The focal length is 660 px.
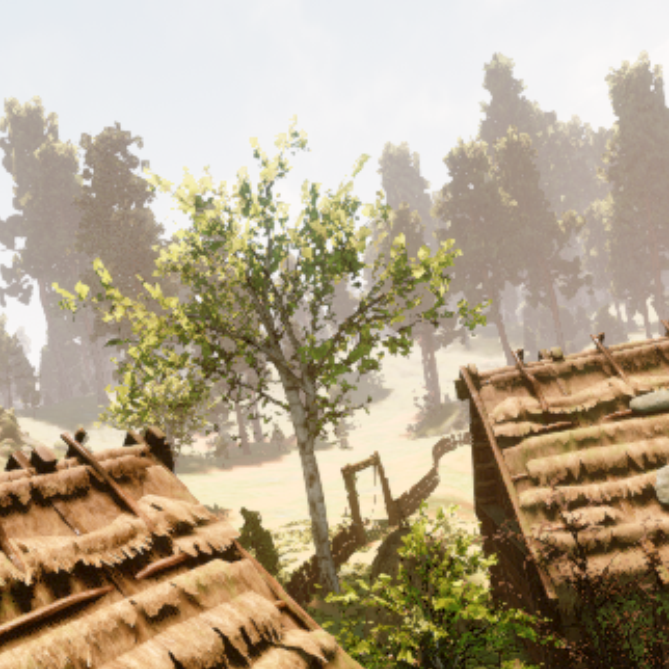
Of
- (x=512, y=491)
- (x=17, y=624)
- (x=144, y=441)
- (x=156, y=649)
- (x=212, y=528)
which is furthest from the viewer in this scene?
(x=512, y=491)

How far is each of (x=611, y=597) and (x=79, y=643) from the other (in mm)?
11285

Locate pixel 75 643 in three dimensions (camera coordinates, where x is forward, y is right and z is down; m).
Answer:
(6.47, -2.75, 3.29)

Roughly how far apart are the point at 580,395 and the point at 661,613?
17.2 ft

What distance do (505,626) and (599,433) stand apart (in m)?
5.49

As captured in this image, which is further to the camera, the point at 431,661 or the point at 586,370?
the point at 586,370

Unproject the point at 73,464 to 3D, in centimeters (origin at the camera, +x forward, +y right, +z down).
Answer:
(901, -377, 190)

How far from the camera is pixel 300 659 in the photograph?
7.91 metres

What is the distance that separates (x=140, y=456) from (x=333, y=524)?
91.1 feet

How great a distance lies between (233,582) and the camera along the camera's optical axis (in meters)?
8.52

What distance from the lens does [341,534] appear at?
93.6 feet

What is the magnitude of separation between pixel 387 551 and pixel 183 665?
13.6 metres

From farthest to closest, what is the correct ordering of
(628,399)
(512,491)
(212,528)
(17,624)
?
1. (628,399)
2. (512,491)
3. (212,528)
4. (17,624)

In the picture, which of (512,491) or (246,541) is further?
(246,541)

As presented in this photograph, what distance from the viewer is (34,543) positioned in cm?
746

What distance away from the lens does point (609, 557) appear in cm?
1399

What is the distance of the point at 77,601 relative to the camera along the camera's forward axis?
278 inches

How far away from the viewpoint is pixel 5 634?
6.28 metres

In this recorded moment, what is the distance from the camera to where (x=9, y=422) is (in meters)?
54.3

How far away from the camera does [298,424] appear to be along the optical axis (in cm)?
2432

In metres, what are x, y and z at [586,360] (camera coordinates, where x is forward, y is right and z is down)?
(17.94, 6.22, 0.79)

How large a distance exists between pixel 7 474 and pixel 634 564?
11.9 metres

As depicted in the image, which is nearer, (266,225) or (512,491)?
(512,491)
